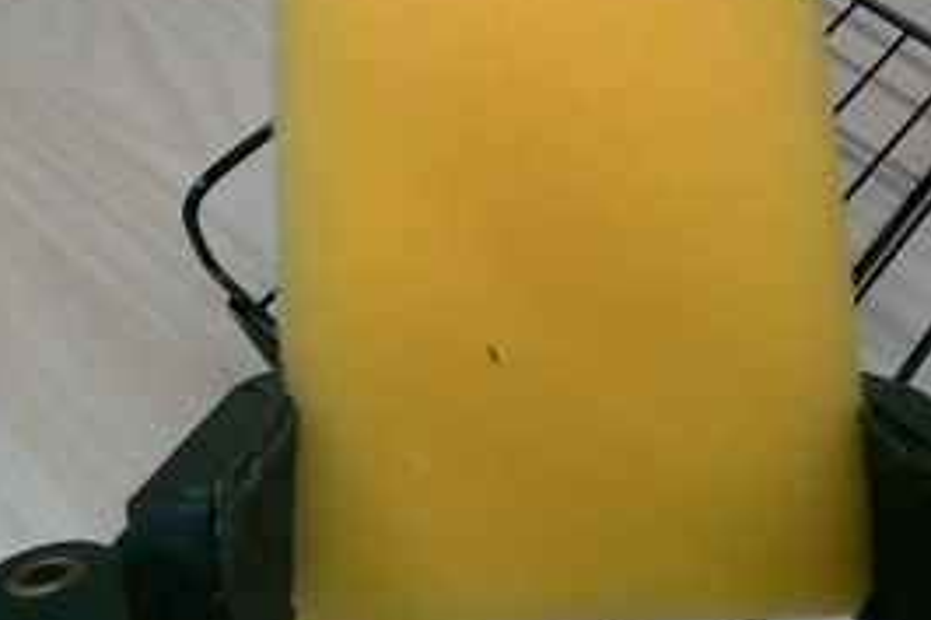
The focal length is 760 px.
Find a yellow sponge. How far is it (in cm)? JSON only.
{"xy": [565, 299], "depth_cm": 8.7}
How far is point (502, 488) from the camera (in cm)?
8.6
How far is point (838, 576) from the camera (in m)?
0.086
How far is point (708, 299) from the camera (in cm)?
8.7
